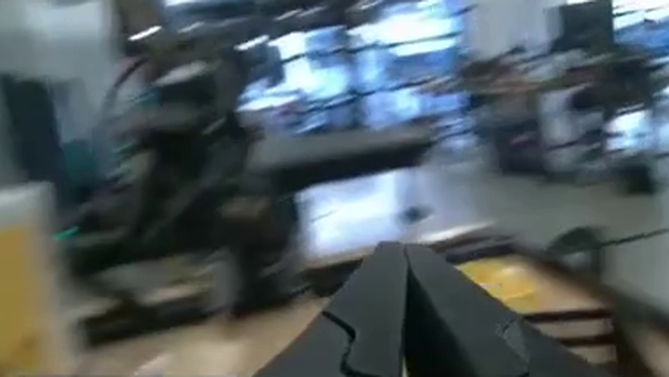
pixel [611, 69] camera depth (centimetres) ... 461.2
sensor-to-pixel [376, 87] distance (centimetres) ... 509.9
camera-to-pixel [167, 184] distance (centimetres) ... 53.2
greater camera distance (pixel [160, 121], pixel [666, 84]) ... pixel [666, 84]
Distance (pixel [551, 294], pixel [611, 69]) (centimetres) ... 457.4
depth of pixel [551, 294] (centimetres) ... 66.7
